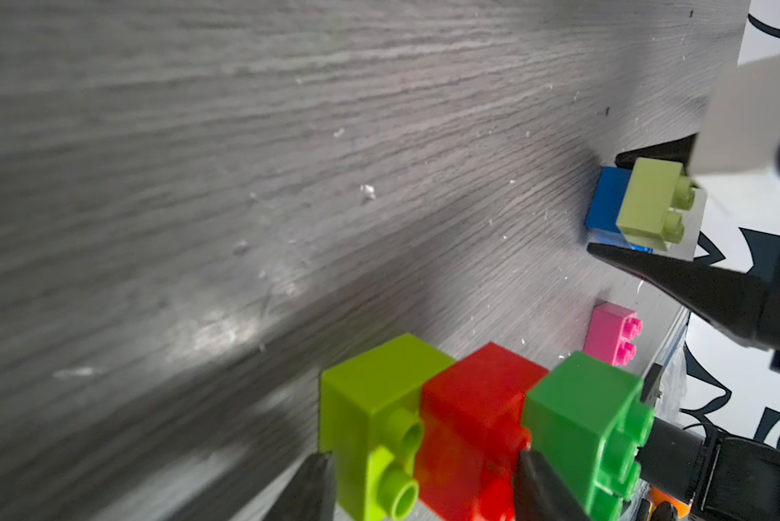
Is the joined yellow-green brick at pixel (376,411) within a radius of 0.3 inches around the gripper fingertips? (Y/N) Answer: N
